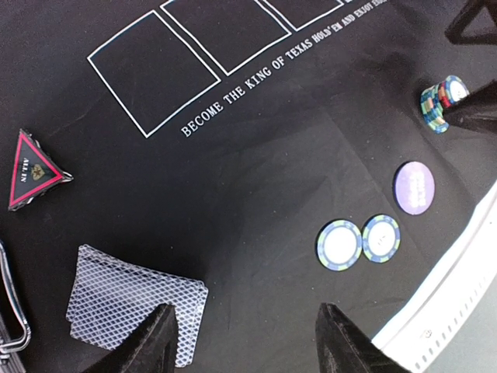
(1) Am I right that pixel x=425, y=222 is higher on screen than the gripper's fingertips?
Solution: Yes.
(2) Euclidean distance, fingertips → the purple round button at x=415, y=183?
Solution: 192 millimetres.
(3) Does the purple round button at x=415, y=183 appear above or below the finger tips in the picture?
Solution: Above.
